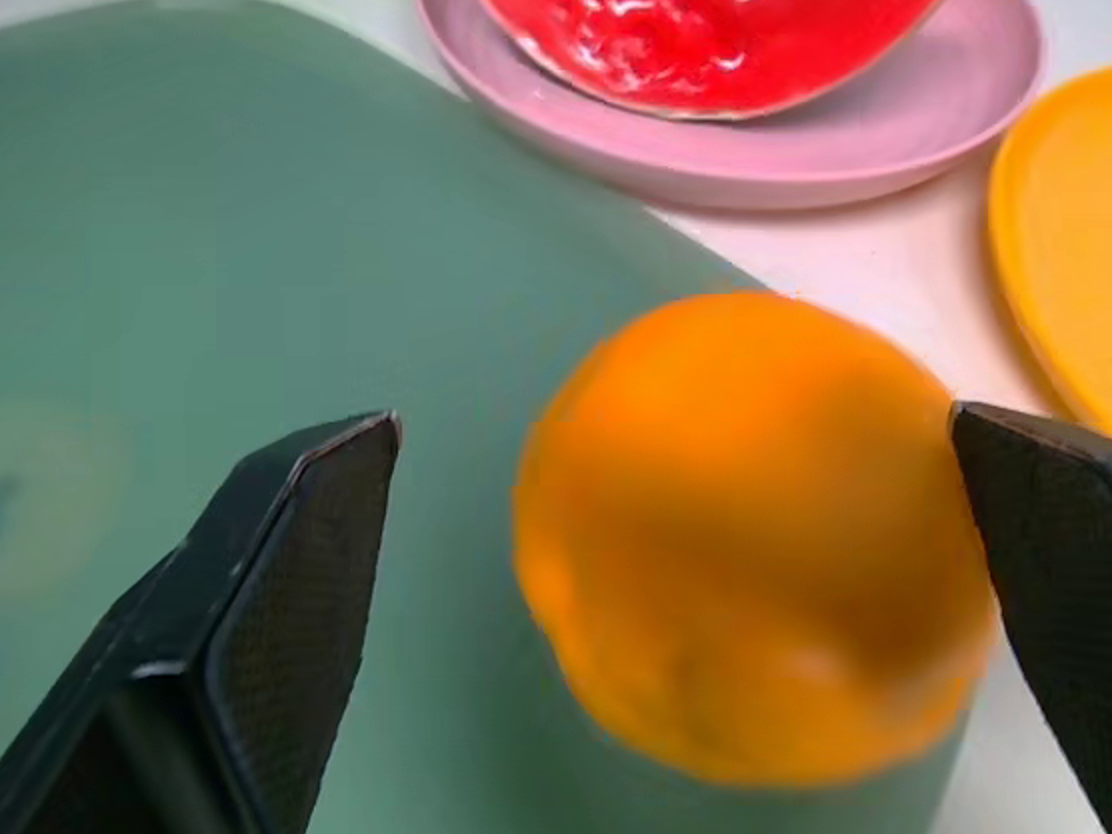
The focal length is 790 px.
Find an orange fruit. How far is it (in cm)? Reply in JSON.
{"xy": [753, 561], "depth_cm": 9.1}
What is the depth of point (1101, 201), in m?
0.222
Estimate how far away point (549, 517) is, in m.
0.103
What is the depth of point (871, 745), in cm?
8.9
